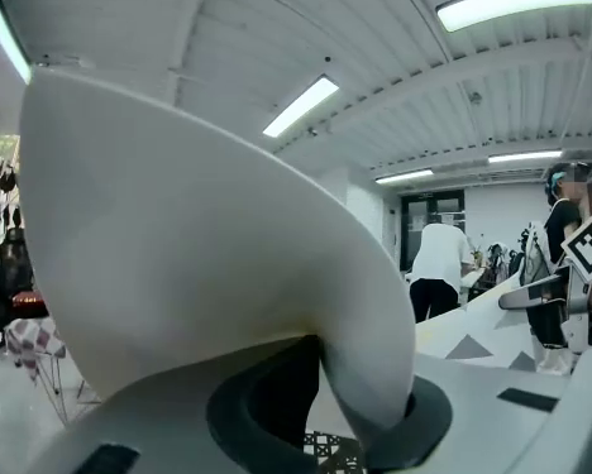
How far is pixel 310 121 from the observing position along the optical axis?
9.300 ft

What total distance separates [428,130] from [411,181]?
1.95m

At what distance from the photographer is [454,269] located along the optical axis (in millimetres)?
1169

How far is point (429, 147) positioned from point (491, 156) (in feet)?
3.75

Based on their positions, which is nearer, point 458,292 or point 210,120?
point 458,292

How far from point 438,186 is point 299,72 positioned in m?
4.02

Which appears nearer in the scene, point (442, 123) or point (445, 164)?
point (442, 123)

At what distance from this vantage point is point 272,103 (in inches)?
96.57

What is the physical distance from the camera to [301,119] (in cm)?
280.2

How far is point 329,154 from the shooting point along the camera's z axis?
390.9cm

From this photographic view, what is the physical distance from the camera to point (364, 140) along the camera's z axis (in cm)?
315.8

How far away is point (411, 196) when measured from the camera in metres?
4.31

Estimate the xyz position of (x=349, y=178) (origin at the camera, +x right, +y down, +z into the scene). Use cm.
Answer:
(118.5, -132.3, 407.7)

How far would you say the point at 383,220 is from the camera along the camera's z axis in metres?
4.58

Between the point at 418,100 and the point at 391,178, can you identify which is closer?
the point at 418,100

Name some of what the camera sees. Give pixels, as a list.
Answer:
- tablecloth [37, 343]

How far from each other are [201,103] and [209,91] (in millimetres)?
323

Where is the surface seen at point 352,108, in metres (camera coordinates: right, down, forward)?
(0.727, -1.806, 2.289)
